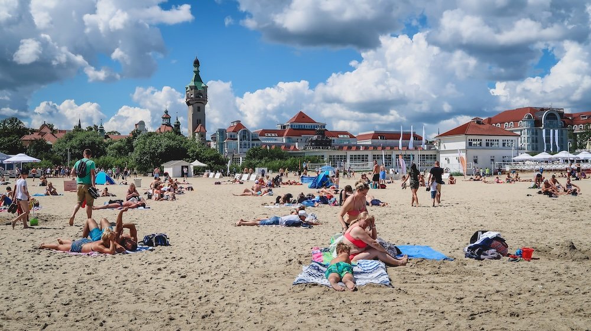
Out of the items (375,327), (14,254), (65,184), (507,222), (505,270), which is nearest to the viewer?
(375,327)

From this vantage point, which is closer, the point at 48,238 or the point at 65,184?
the point at 48,238

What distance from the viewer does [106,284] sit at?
5.43m

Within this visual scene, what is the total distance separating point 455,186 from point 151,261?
950 inches

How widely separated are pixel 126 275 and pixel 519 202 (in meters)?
13.3

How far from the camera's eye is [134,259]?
6703 millimetres

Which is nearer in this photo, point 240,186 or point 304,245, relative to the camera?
point 304,245

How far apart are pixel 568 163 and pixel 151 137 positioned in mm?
46929

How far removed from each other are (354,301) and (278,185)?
23222mm

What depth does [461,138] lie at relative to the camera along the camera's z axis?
59.4 m

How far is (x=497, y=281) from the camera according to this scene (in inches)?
209

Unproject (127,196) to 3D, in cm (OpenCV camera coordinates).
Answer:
(-561, 103, 1524)

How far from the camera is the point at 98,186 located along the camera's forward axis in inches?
1117

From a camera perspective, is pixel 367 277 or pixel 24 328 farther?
pixel 367 277

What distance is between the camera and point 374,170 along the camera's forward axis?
2072 cm

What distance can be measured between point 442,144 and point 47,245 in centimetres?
6168

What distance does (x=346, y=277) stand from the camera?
17.1ft

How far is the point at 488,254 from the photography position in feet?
21.0

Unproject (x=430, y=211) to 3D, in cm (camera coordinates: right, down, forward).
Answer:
(383, 131, 1293)

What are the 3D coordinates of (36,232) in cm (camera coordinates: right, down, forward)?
(-519, 135, 912)

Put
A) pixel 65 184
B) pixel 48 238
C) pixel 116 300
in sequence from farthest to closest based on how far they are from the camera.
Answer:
pixel 65 184 > pixel 48 238 > pixel 116 300

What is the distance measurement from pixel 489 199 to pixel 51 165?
56.5 metres

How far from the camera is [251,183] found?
3222cm
